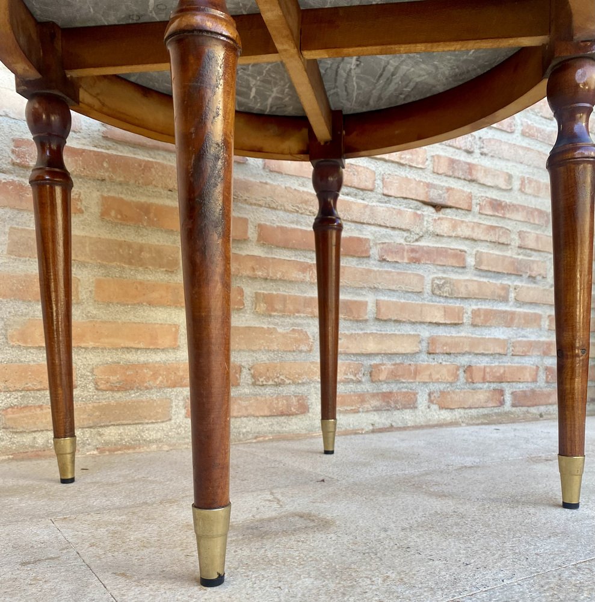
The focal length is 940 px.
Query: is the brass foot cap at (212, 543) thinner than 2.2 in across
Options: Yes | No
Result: Yes
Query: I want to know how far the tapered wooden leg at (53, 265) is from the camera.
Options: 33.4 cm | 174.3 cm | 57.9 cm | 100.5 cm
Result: 100.5 cm
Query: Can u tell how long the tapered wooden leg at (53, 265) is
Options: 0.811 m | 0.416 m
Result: 0.416 m
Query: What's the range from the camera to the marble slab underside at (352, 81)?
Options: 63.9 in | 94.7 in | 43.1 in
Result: 43.1 in
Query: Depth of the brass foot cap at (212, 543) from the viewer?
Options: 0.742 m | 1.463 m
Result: 0.742 m
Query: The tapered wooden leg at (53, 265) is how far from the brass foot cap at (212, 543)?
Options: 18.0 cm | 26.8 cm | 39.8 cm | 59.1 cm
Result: 39.8 cm
